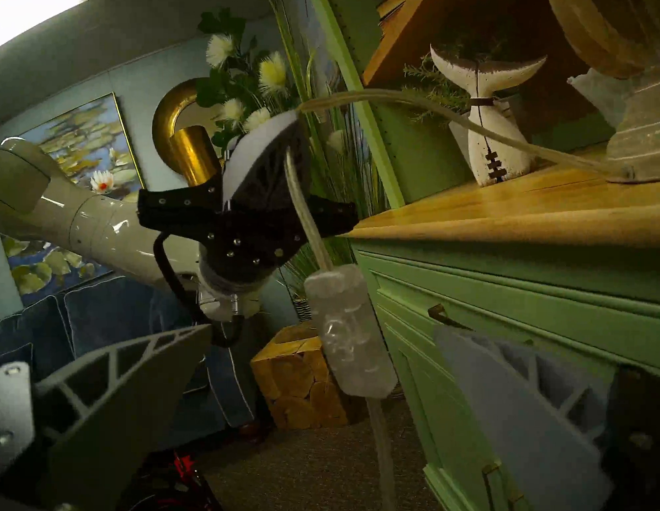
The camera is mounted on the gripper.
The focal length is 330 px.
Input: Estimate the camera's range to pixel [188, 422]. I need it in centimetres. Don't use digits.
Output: one hundred thirty-two centimetres
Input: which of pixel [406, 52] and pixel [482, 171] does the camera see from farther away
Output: pixel [406, 52]
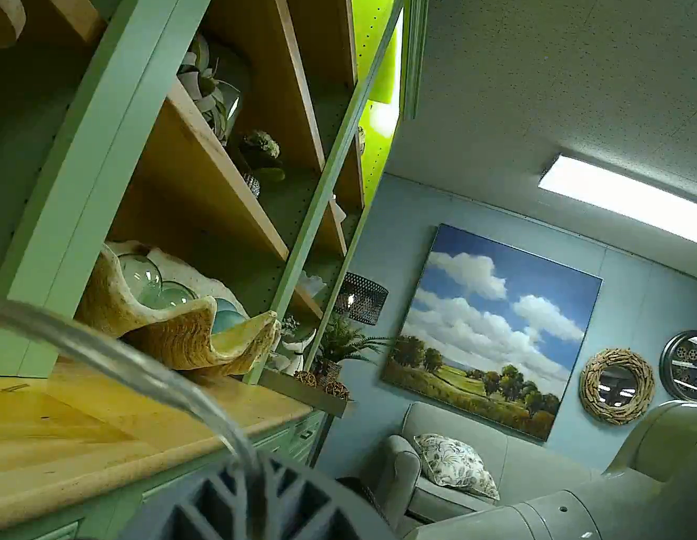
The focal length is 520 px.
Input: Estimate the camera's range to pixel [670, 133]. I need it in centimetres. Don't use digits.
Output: two hundred sixty-eight centimetres
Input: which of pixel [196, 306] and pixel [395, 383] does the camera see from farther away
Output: pixel [395, 383]
